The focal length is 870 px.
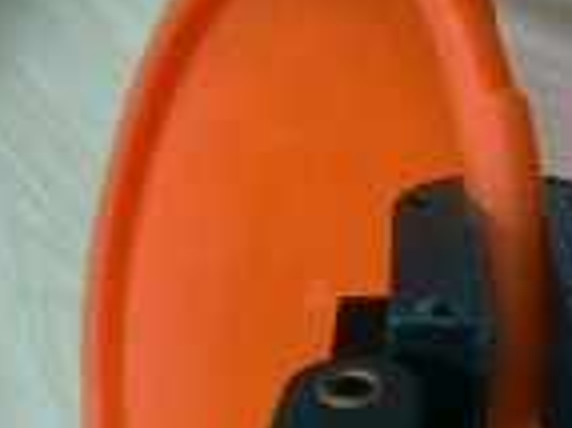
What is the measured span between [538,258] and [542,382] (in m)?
0.013

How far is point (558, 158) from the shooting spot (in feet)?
0.576

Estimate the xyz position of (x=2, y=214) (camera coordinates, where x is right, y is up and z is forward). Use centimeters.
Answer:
(-9.7, 0.0, 31.8)

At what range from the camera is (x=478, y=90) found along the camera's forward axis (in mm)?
100

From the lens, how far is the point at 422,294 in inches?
3.15

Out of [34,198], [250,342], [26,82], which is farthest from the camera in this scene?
[26,82]

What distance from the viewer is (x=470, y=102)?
100 millimetres

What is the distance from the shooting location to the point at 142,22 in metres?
0.327

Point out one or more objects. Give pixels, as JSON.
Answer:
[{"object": "orange plate", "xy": [266, 202]}]

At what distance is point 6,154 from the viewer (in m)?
0.339

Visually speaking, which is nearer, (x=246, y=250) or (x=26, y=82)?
(x=246, y=250)

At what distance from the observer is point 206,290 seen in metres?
0.211

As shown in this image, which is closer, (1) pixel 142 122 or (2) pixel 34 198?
(1) pixel 142 122

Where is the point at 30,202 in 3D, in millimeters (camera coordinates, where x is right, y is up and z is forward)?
(-85, 4, 309)

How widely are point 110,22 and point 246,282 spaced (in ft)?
0.583

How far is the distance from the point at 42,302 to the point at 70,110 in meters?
0.084

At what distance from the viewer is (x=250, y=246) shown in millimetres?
204
